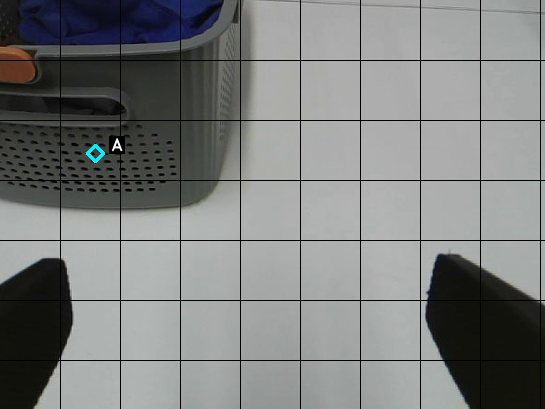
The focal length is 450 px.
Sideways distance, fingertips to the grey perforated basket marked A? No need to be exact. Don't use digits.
One hundred eighteen millimetres to the left
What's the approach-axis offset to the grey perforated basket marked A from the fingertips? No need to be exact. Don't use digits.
Two hundred forty-one millimetres
